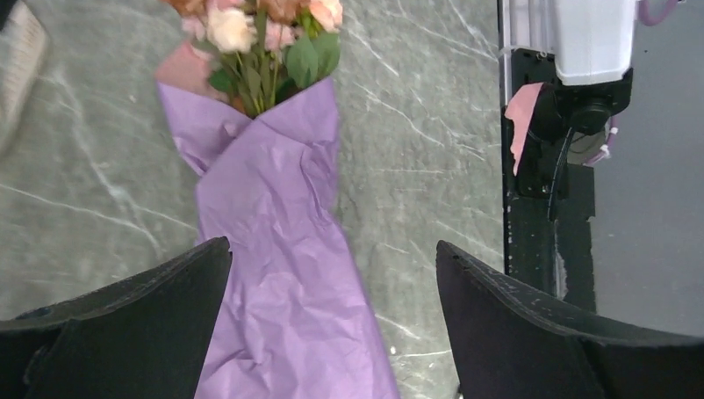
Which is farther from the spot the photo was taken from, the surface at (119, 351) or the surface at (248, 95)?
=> the surface at (248, 95)
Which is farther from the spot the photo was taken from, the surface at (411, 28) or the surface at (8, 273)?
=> the surface at (411, 28)
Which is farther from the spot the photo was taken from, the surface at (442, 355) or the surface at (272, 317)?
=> the surface at (442, 355)
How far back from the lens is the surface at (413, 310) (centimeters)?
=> 41.9 cm
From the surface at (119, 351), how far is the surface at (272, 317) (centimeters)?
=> 24.6 cm
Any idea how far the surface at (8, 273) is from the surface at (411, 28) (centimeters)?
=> 51.4 cm
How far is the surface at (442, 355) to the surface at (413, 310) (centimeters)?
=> 5.9 cm
